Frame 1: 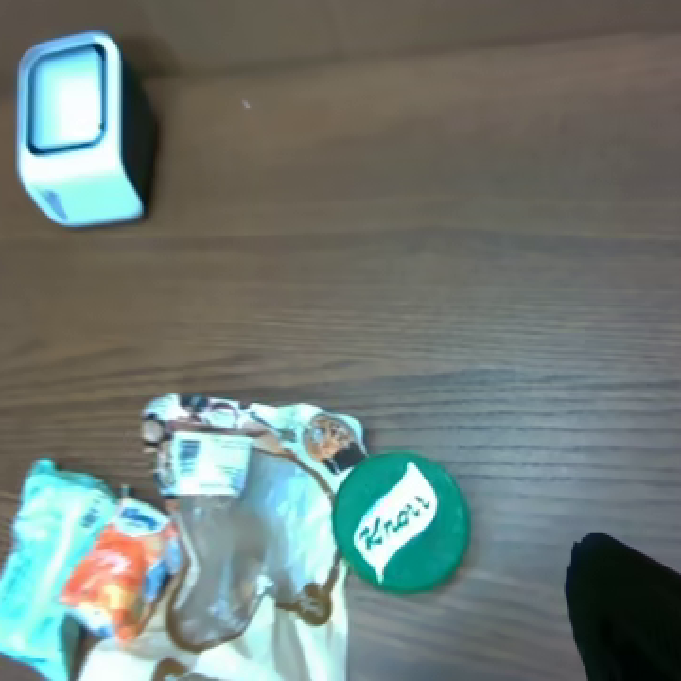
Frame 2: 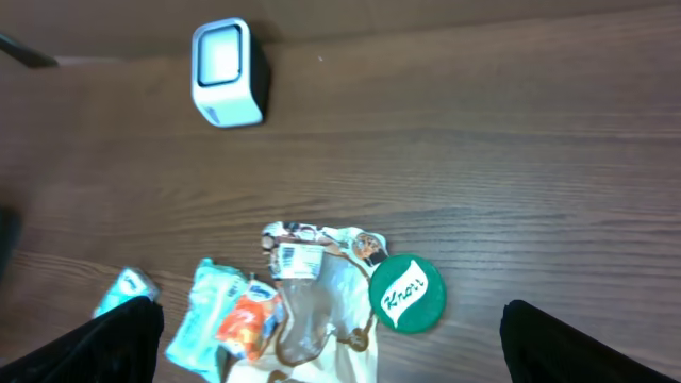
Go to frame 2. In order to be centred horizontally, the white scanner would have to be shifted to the right.
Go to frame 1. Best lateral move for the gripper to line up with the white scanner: left.
